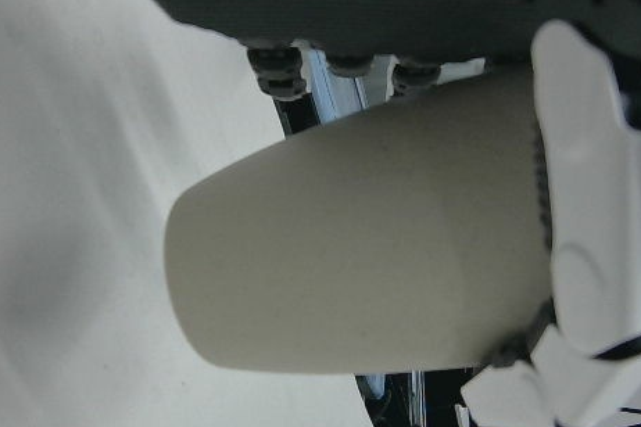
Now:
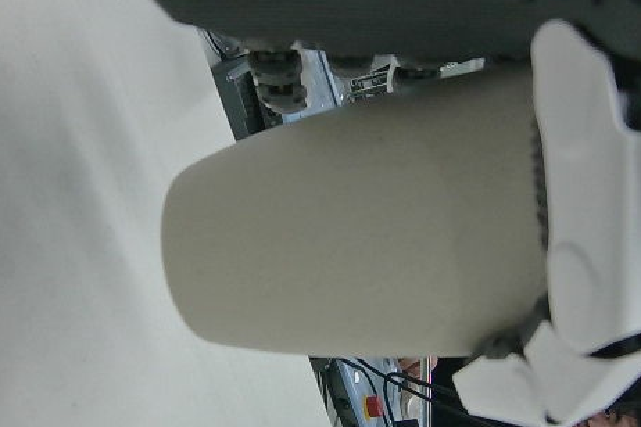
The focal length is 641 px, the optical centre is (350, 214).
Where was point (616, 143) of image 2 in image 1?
on the gripper
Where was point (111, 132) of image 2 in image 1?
[189, 121]
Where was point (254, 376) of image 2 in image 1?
hidden
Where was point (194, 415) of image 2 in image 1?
[261, 376]
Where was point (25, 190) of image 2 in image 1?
[137, 193]
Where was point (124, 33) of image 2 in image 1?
hidden
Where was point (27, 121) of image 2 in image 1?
[132, 125]
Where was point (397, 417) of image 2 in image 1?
hidden
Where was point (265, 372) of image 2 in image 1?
hidden
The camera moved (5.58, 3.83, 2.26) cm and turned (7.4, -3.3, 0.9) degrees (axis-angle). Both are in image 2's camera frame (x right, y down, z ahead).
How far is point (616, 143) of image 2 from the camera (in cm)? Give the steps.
Match in image 1: it moves with the camera, so can't triangulate
Estimated depth: about 7.7 cm
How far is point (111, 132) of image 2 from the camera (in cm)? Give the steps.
Match in image 1: (189, 121)
Lens distortion: small
With the camera's turn undone = (189, 121) rotated by (-7.4, 3.3, -0.9) degrees = (228, 207)
Disparity in x = 228 - 111 = 117 px
Pixels from centre = 228 - 350 = -122 px
Depth = (focal length * move right - pixels from centre * move ahead) / disparity = (641 * 5.58 - (-122) * 2.26) / 117 = (3576.78 - (-275.72)) / 117 = 3852.5 / 117 = 32.9 cm
